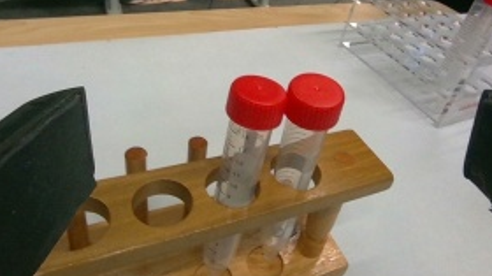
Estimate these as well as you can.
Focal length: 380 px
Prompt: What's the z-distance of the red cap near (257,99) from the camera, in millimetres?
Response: ~129 mm

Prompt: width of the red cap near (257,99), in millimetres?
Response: ~19 mm

